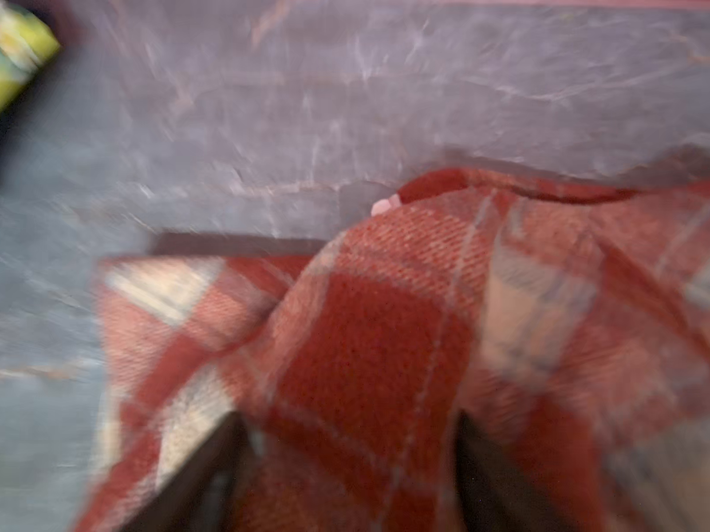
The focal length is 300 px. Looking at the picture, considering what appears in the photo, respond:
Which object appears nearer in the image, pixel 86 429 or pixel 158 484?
pixel 158 484

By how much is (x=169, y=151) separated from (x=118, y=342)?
0.110m

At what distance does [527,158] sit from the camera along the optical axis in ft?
0.538

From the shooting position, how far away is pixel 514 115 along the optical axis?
0.170 meters

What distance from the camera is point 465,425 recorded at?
3.47 inches

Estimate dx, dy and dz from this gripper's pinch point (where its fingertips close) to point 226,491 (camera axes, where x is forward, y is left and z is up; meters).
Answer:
(-0.014, 0.029, -0.009)

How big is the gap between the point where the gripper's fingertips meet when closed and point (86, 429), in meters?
0.148

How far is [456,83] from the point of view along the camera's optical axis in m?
0.177

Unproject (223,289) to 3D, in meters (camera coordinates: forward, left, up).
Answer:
(0.154, 0.069, -0.011)

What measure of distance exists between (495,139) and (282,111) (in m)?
0.125

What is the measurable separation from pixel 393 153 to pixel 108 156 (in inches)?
7.18

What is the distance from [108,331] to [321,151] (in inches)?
5.85

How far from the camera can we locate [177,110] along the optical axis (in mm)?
188

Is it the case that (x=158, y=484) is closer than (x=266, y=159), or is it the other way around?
(x=158, y=484)

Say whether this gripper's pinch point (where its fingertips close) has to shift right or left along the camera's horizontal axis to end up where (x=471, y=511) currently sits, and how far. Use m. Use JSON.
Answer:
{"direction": "right", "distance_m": 0.035}

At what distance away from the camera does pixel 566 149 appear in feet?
0.536

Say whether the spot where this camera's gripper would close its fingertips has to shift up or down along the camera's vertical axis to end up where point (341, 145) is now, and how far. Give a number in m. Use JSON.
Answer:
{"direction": "up", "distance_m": 0.115}

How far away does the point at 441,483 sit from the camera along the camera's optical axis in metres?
0.081

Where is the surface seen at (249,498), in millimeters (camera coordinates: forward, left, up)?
(77, 27, -56)

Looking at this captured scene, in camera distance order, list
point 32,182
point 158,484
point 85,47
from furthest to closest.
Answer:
1. point 85,47
2. point 32,182
3. point 158,484

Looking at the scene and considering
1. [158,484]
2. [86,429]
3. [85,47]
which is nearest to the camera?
[158,484]

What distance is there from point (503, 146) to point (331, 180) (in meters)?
0.096

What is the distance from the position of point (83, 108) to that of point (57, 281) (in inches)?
4.45

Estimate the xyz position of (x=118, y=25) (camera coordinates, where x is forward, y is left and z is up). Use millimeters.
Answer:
(208, 174, 165)

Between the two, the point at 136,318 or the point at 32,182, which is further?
the point at 32,182

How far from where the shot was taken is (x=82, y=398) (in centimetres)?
15.4

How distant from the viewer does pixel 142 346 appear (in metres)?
0.151
